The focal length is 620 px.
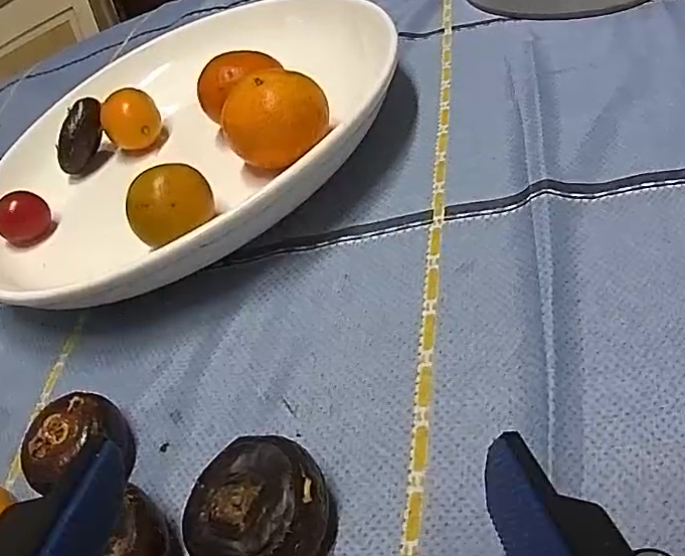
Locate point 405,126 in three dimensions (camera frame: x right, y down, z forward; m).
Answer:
(0.030, -0.071, 0.282)

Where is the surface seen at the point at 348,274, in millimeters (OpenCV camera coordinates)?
(2, -1, 226)

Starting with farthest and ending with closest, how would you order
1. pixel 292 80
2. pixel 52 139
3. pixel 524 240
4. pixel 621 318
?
pixel 52 139 > pixel 292 80 > pixel 524 240 > pixel 621 318

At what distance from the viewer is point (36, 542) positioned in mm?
81

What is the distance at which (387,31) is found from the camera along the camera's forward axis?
10.97 inches

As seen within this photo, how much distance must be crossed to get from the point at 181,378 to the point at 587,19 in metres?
0.276

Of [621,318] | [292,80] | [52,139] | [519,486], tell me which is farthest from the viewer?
[52,139]

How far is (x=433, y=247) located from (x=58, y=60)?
553 millimetres

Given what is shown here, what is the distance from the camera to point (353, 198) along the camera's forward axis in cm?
25.6

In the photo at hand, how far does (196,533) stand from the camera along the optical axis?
151 mm

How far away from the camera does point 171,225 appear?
0.783 ft

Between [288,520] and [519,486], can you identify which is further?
[288,520]

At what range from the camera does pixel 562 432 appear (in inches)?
6.12

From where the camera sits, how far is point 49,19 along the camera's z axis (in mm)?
1108

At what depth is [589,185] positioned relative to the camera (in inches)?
8.47

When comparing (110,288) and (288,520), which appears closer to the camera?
(288,520)

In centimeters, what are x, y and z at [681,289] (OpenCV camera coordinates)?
(10.5, 0.3, 17.2)

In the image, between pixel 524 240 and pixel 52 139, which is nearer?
pixel 524 240

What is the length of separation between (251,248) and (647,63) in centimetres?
20.4

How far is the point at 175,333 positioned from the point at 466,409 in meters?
0.119

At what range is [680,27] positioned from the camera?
0.269 metres

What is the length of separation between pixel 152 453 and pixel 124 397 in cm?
3.2

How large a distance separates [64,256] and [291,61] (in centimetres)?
17.1
